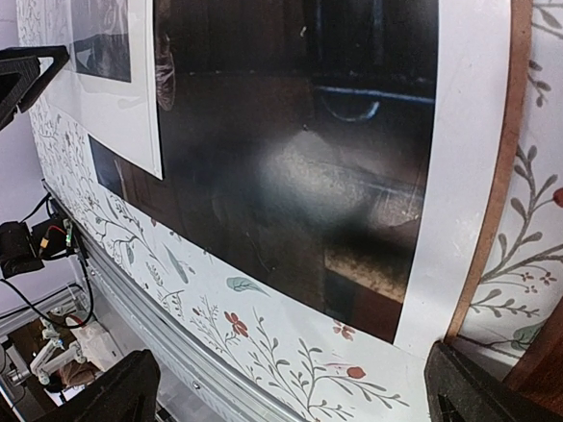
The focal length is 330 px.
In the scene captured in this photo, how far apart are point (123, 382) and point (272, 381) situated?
0.128m

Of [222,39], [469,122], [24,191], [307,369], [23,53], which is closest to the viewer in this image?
[469,122]

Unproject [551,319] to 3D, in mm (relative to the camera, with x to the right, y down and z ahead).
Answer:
(72, 30, 64)

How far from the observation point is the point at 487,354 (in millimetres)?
82

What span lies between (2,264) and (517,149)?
2.012ft

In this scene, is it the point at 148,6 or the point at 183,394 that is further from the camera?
the point at 183,394

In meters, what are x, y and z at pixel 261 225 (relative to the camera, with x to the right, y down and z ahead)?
(-0.008, 0.006, 0.127)

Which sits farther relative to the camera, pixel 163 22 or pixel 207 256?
pixel 207 256

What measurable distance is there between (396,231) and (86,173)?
311 mm

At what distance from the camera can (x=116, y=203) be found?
0.250m

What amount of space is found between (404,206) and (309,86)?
0.043 metres

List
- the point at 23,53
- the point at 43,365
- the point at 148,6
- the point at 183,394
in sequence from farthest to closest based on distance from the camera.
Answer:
the point at 43,365, the point at 183,394, the point at 23,53, the point at 148,6

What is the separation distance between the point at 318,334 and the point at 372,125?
0.302 ft

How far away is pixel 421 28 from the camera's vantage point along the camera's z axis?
6.2 cm

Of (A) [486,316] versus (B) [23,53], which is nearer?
(A) [486,316]

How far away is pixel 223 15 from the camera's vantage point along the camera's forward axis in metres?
0.098

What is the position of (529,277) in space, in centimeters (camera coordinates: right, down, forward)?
(6.4, 1.7, 6.6)

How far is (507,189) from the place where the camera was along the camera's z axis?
2.51 inches

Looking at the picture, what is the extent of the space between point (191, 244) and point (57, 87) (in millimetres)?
268

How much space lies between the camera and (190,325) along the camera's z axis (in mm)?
240

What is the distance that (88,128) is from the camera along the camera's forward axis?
9.32 inches

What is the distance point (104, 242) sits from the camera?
33.5 centimetres

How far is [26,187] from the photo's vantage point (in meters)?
0.590
